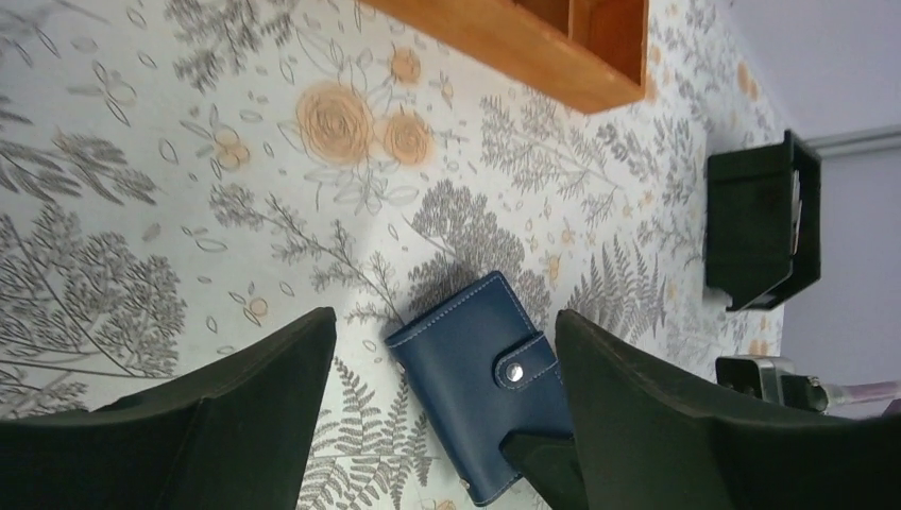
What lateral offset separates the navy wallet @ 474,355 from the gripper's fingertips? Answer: Right by 0.5 in.
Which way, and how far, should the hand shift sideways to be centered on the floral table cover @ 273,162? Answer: Left by 3.0 in.
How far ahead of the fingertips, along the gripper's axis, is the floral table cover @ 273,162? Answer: 3.1 in.
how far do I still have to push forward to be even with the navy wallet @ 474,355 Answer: 1.4 in.
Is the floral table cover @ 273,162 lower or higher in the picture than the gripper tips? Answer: Higher.
